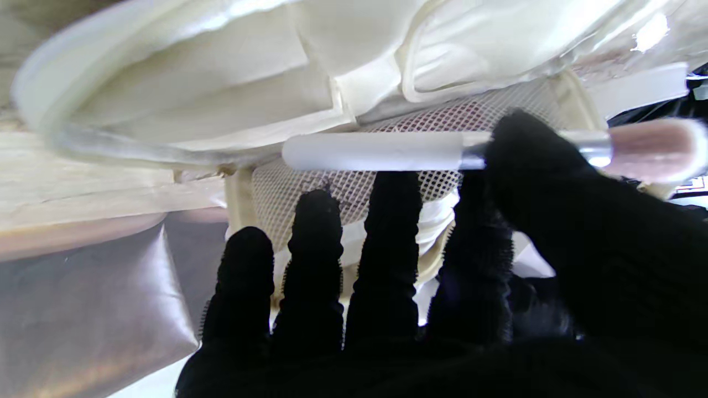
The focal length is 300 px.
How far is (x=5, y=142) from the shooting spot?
139 millimetres

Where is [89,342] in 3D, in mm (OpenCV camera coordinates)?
(-319, 175, 359)

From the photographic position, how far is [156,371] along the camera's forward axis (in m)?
0.403

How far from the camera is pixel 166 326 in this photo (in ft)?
1.417

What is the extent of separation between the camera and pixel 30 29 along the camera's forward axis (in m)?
0.080

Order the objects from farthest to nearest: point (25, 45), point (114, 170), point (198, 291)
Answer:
point (198, 291)
point (114, 170)
point (25, 45)

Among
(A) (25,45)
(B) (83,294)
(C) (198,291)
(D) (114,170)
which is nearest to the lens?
(A) (25,45)

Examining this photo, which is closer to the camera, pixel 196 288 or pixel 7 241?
pixel 7 241

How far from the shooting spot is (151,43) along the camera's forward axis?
9.5 centimetres

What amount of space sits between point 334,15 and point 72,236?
462mm

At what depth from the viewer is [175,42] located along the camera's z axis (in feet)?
0.320

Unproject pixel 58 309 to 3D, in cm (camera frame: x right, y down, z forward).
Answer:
(-34.6, 13.1, 34.7)

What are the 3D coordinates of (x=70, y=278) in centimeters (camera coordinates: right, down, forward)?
(-35.0, 9.9, 36.8)

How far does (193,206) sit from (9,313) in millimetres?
247

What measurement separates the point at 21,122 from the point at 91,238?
14.02 inches

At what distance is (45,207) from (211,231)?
0.940 feet

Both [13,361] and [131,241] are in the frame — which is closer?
[13,361]

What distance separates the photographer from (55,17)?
0.078 meters

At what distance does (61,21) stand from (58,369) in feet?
1.394

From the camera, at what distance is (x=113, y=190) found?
27.5 cm

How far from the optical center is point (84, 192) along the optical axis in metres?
0.262

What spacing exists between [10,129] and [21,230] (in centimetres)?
32.2
